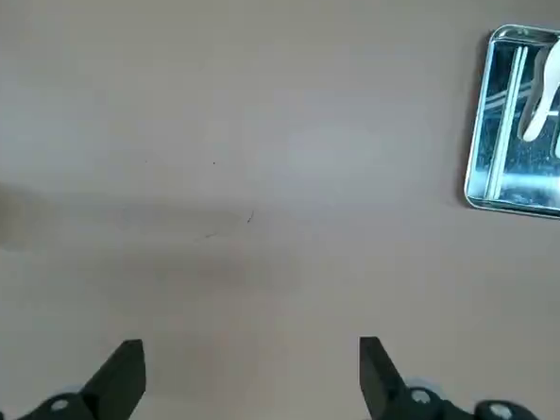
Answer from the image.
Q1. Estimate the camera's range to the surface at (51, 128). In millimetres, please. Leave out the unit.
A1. 547

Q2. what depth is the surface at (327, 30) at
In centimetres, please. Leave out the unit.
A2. 54.2

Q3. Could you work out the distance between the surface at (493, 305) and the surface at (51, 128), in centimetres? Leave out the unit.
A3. 73.6

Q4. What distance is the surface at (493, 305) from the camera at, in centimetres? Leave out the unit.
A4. 57.5

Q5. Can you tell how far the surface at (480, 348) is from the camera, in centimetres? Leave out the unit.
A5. 58.0

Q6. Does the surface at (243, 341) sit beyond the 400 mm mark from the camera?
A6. yes

